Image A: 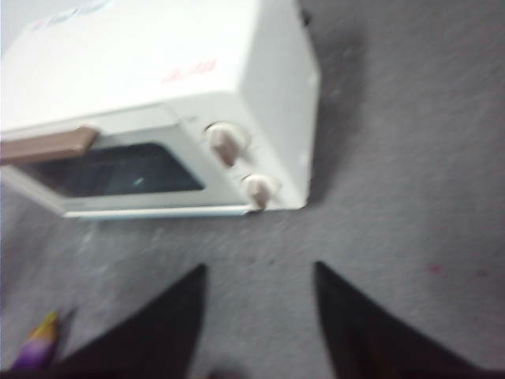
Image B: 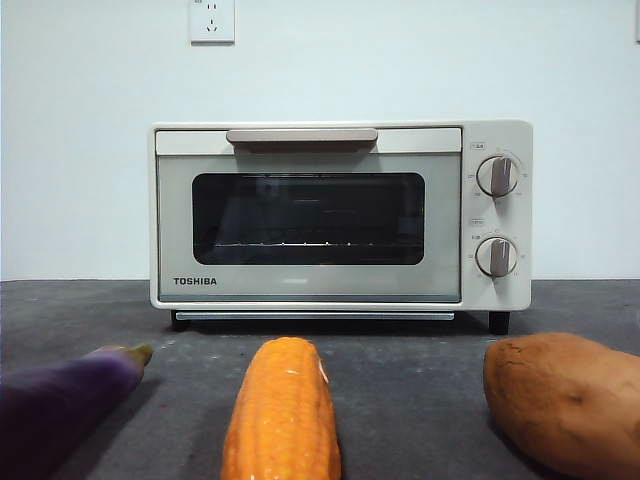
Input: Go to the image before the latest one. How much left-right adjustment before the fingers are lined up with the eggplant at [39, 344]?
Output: Left: 25.6 cm
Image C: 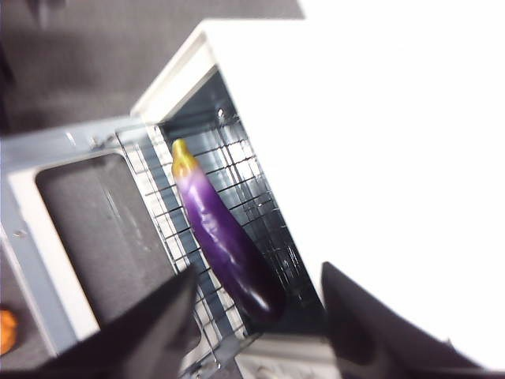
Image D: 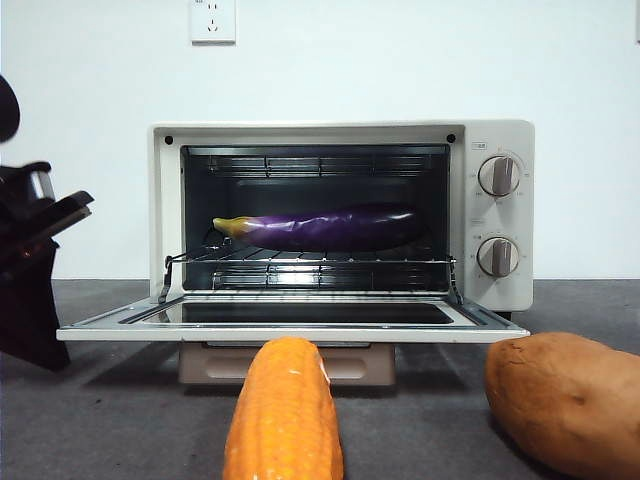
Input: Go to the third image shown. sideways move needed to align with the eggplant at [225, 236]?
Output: Left: 3.2 cm
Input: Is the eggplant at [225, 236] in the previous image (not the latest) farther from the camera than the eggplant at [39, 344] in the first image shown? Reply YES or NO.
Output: NO
